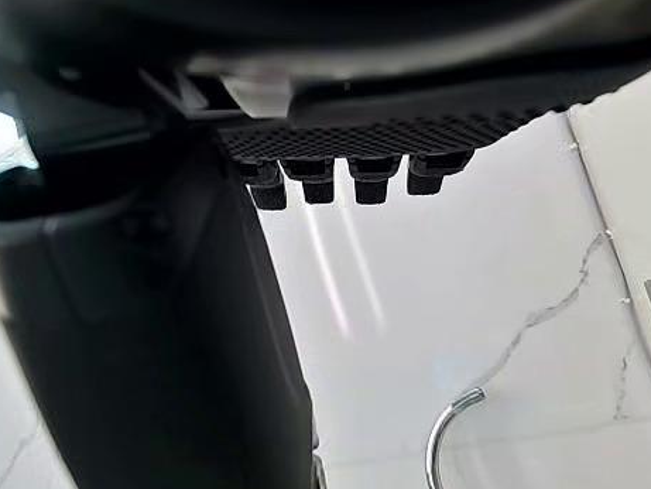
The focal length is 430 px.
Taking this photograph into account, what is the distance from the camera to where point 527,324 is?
0.584 meters

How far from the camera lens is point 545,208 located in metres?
0.589

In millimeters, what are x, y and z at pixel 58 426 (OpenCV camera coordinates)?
(-31, 21, 49)

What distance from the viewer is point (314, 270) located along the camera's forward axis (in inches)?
28.22

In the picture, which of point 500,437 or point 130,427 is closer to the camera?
point 130,427

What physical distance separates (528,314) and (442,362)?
0.460ft

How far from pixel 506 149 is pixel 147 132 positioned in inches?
25.26

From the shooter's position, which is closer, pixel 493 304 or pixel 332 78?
pixel 332 78

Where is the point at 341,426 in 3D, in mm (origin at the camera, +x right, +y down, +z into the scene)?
(26, 293, 669)

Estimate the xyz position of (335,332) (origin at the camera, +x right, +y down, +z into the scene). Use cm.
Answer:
(1.7, 14.4, 69.0)

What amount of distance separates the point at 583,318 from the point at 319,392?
0.408 meters

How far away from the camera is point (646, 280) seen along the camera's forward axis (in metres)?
0.496

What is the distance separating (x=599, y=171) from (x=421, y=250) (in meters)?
0.251

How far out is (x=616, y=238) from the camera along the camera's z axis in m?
0.546

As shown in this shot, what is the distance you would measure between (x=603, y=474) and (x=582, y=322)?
202 mm

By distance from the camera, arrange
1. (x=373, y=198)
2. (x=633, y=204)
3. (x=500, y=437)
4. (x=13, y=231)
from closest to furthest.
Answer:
(x=13, y=231), (x=373, y=198), (x=633, y=204), (x=500, y=437)

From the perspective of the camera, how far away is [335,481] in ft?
2.176

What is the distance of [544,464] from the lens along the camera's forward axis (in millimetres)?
558

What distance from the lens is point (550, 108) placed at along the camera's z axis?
62 mm

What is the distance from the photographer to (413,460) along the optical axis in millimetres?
620

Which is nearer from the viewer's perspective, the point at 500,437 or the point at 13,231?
the point at 13,231

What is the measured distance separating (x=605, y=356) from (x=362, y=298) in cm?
34.5

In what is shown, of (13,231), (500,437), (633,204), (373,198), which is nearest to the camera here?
(13,231)
